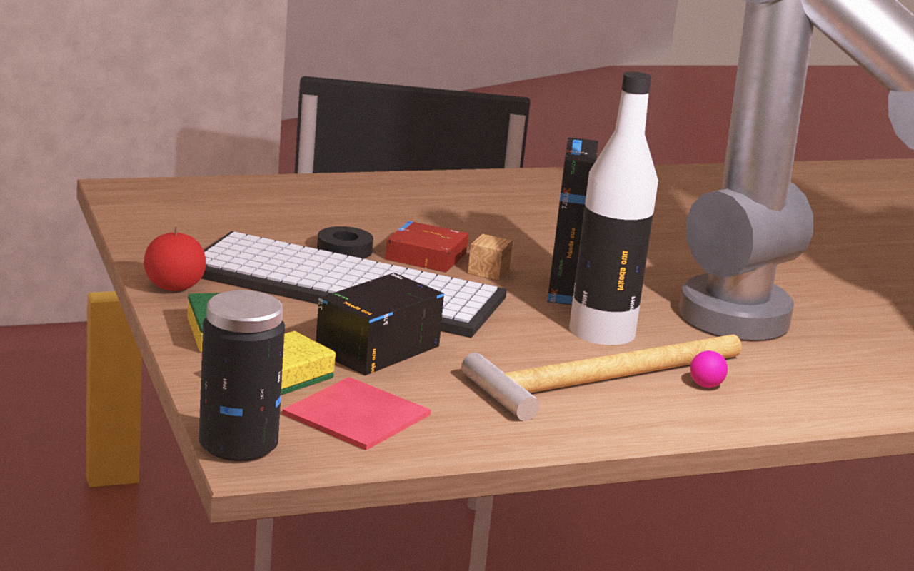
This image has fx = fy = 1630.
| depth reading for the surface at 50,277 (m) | 3.85 |
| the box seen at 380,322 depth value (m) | 1.69 |
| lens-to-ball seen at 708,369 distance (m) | 1.73 |
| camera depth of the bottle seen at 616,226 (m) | 1.78 |
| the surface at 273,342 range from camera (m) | 1.47 |
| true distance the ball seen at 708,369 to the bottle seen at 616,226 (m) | 0.19 |
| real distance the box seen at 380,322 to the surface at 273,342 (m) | 0.24 |
